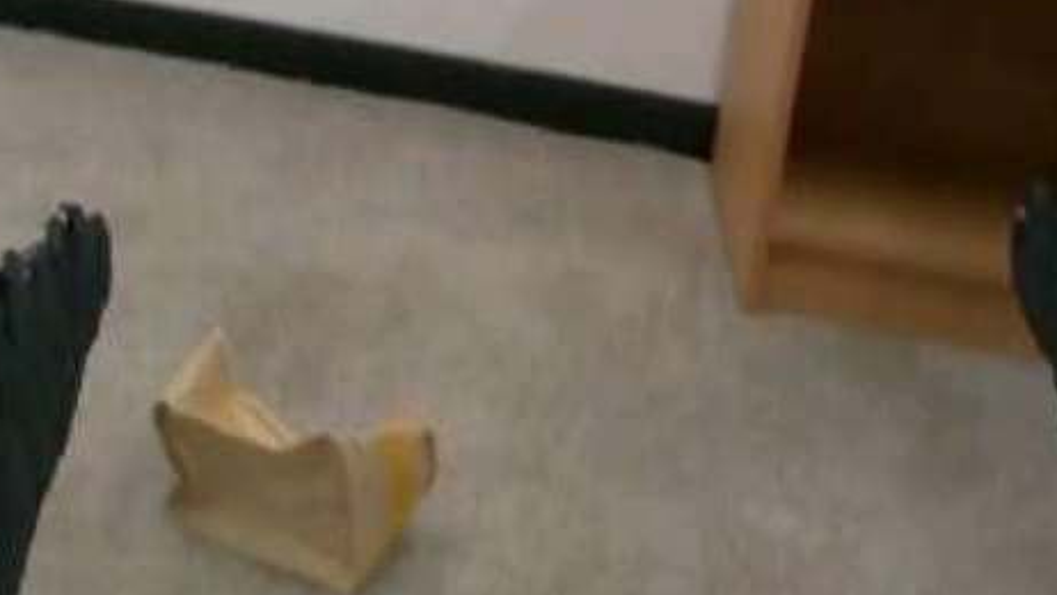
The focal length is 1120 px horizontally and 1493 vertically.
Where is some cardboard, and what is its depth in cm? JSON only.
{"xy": [296, 484], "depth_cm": 67.5}
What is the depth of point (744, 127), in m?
1.14
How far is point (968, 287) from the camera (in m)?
1.04
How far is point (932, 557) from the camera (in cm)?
81.0
